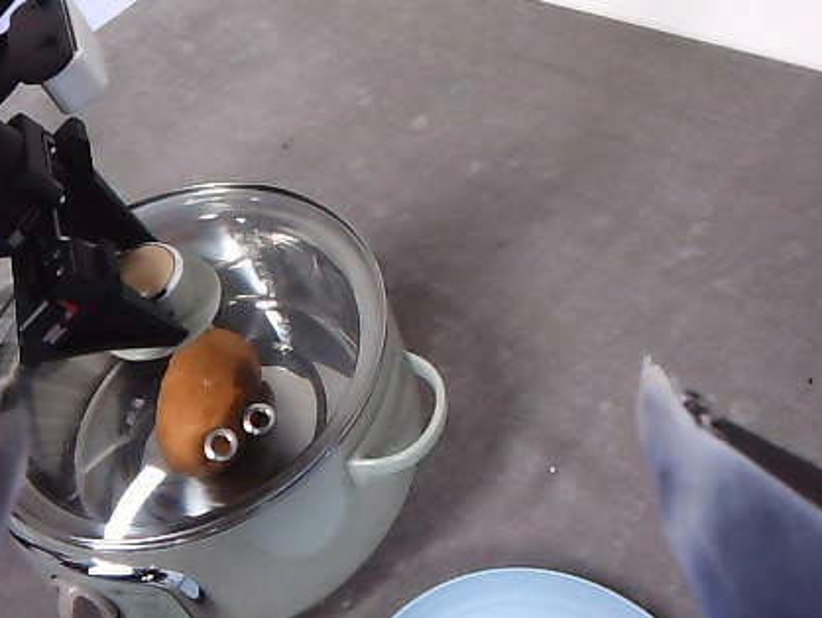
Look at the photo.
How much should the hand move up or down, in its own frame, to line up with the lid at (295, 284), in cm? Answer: 16.4 cm down
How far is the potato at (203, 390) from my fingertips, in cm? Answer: 38.3 cm
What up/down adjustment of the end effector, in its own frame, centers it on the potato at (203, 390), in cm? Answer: 19.3 cm down
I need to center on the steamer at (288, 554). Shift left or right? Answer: Left
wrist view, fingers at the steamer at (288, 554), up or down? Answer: Down
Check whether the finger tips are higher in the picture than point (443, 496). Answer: Yes
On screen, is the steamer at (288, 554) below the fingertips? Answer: Yes
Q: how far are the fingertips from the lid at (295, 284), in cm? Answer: 43.5 cm
